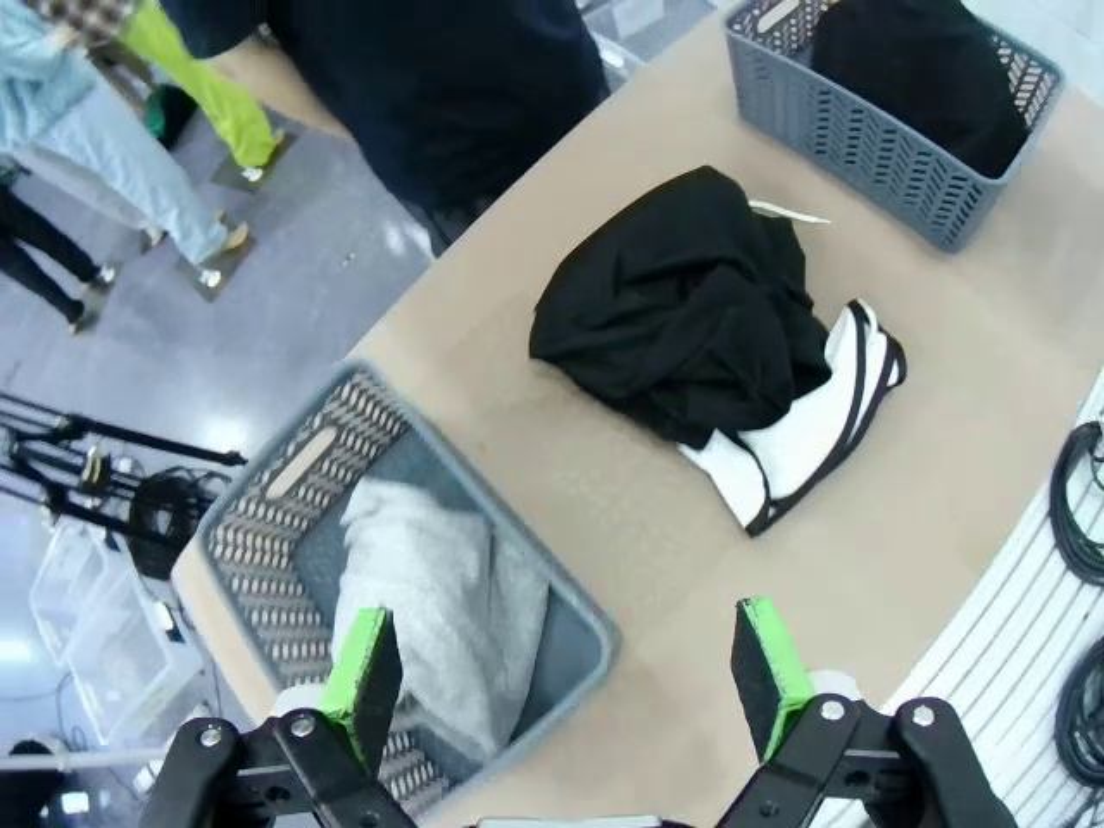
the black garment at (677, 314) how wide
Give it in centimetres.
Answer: about 22.5 centimetres
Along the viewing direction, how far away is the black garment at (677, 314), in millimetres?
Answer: about 470 millimetres
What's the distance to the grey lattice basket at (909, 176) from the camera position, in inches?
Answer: about 18.0 inches
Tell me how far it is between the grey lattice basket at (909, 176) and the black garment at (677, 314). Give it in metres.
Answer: about 0.256 metres
